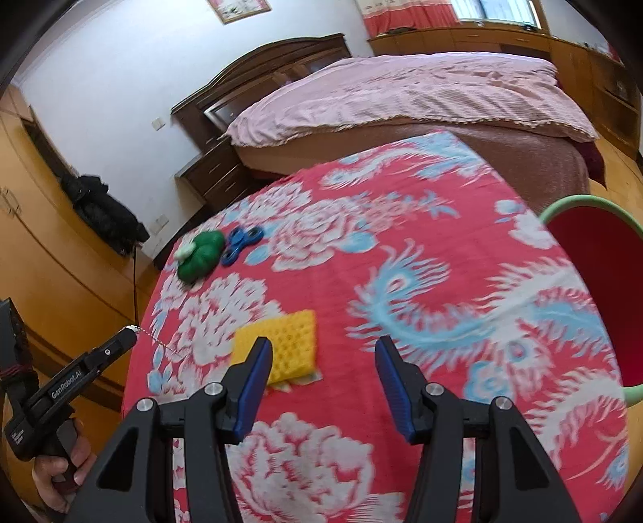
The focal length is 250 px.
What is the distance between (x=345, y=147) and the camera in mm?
858

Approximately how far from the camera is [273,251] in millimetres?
288

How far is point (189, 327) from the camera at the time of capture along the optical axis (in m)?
0.274

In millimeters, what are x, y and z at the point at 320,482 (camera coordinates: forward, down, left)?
(123, 134, 1)

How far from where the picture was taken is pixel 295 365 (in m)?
0.171

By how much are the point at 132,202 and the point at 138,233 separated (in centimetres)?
45.6

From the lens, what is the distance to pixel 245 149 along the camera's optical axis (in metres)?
1.394

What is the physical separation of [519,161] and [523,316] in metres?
0.568

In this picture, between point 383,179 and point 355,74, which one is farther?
point 355,74

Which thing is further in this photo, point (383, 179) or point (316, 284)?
point (383, 179)

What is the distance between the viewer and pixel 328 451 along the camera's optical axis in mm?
136

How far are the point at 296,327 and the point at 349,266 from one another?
7.6cm

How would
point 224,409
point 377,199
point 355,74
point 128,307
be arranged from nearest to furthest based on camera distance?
point 224,409, point 377,199, point 128,307, point 355,74

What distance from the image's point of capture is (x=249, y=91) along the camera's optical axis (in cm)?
156.1

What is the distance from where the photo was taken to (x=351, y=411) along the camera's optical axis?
0.148 m

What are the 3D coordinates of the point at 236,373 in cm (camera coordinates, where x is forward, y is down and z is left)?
(9.0, 3.7, 3.4)

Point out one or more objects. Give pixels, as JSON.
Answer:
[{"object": "red bin", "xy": [595, 290]}]

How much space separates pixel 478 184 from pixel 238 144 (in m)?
1.606
